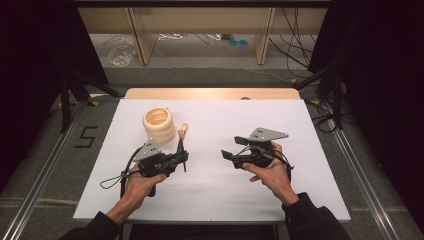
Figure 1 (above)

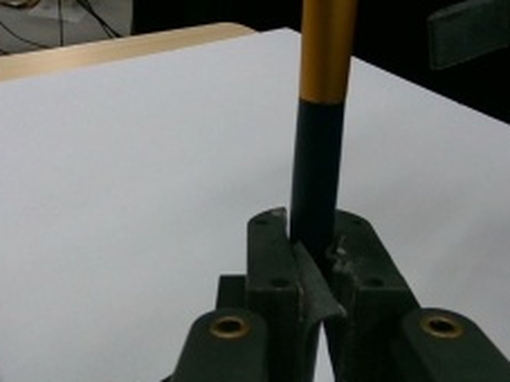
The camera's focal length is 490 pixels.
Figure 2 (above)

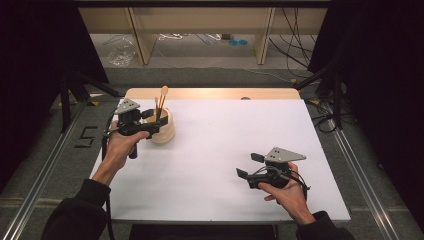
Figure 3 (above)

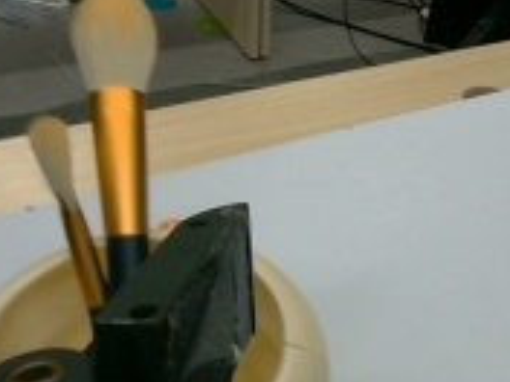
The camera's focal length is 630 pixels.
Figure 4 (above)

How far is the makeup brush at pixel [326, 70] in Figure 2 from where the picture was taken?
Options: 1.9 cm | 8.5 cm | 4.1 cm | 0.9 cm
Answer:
8.5 cm
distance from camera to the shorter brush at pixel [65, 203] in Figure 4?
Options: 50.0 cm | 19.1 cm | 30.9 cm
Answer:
19.1 cm
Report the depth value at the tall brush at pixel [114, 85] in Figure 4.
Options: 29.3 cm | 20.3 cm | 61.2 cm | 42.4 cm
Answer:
20.3 cm
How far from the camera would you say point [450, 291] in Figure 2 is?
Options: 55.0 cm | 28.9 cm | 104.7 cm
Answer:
28.9 cm
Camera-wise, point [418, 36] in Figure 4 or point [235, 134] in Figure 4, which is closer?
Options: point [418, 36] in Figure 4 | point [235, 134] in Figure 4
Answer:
point [235, 134] in Figure 4
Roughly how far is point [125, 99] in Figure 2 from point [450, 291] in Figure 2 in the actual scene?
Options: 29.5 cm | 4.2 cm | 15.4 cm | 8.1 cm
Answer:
29.5 cm
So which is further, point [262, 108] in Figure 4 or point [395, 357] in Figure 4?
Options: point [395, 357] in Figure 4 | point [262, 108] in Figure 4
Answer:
point [262, 108] in Figure 4
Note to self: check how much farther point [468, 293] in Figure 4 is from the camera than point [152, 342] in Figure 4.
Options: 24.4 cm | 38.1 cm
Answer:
24.4 cm
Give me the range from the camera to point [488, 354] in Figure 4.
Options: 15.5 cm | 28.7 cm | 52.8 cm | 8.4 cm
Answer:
28.7 cm
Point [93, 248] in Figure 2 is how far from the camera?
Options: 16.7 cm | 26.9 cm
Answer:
26.9 cm
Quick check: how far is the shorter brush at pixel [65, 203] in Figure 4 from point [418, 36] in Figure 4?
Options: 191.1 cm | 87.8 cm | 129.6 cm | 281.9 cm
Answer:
191.1 cm
